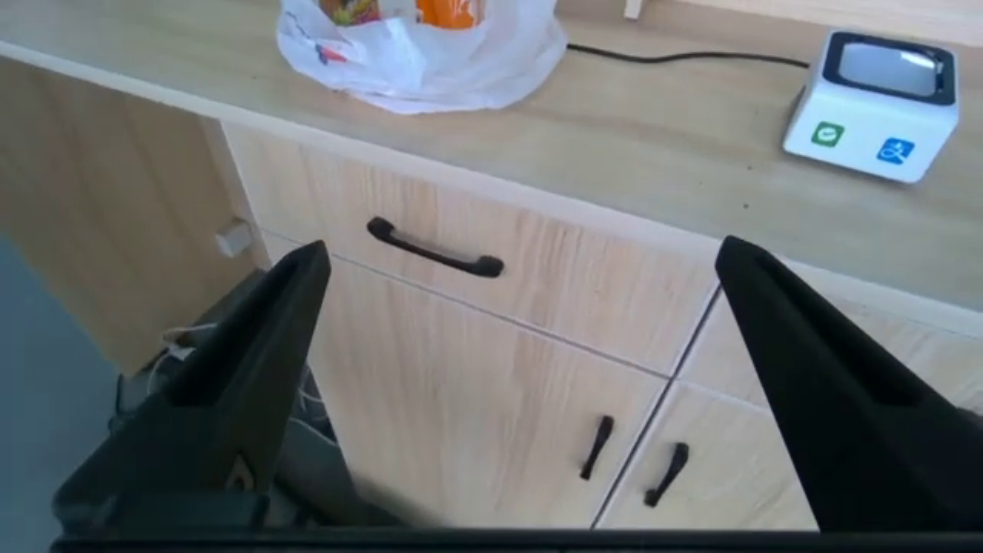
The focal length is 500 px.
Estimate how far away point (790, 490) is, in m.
0.486
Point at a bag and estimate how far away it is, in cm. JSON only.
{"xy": [415, 62], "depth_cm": 33.7}
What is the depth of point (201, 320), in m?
1.439
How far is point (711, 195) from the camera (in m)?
0.365
